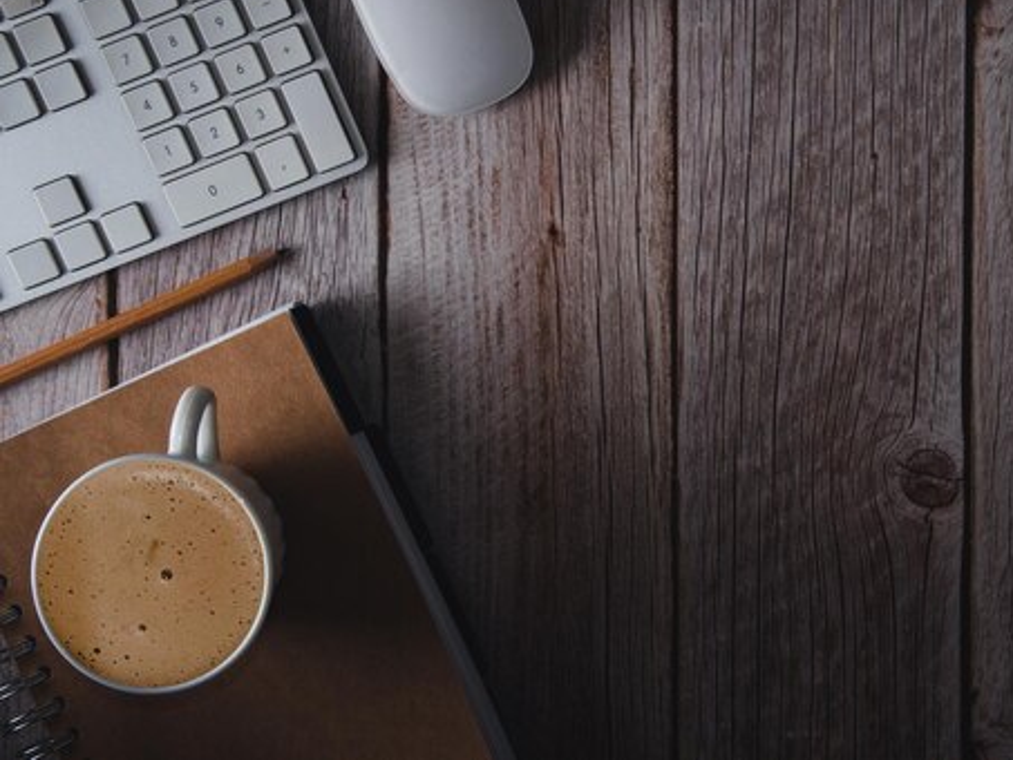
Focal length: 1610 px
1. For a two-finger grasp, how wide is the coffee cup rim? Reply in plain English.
Side to side, the width of the coffee cup rim is about 8.2 centimetres.
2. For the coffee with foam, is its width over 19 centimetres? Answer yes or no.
No
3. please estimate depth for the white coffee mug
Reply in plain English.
The z-distance from the camera to the white coffee mug is 54.8 centimetres.
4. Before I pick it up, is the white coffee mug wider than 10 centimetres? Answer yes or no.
No
